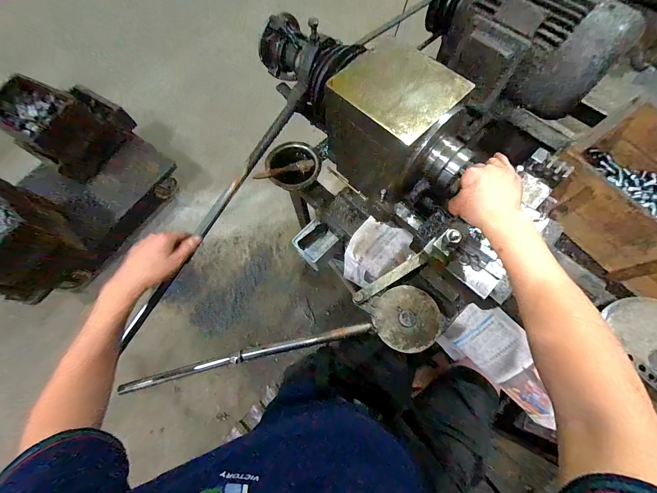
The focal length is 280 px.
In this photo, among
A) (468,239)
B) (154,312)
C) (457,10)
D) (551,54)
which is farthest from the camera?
(154,312)

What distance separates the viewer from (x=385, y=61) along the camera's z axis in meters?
0.452

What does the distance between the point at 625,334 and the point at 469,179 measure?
1.155 feet

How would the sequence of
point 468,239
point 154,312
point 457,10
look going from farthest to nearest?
point 154,312, point 457,10, point 468,239

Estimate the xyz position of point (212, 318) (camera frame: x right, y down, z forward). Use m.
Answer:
(-0.583, 0.362, 1.398)

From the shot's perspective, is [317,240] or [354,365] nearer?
[354,365]

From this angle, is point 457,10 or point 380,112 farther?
point 457,10

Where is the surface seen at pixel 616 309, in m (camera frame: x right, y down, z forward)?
(0.461, 0.102, 0.447)

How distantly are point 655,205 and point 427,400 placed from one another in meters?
0.626

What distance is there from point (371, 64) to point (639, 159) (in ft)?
2.151

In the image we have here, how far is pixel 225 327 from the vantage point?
4.534 feet

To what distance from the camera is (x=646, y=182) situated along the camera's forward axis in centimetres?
60.3

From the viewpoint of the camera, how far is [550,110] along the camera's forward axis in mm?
557

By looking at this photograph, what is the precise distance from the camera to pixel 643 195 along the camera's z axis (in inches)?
23.27

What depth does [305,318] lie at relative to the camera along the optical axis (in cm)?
135.2

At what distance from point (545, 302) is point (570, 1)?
573 mm

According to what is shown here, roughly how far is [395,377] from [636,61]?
3.952ft

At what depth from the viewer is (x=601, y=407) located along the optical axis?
0.223 metres

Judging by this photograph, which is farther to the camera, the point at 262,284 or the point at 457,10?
the point at 262,284

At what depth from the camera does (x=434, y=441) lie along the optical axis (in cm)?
54.1

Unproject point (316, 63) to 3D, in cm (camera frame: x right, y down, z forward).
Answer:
(-2.3, -33.8, 51.6)

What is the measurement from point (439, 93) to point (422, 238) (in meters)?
0.232

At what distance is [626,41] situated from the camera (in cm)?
47.9
